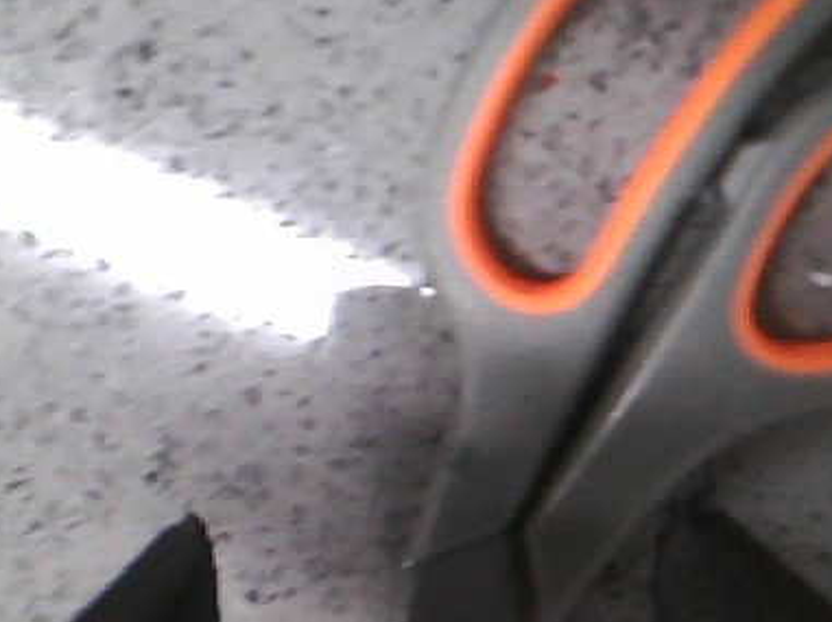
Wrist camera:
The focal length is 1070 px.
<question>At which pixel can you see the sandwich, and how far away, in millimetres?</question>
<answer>No sandwich in view, so I can't say.</answer>
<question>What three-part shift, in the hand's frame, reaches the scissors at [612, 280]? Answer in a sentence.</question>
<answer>Reaching the scissors at [612, 280] means the fingers travel 21 millimeters to the right, 26 millimeters up and 29 millimeters forward.</answer>
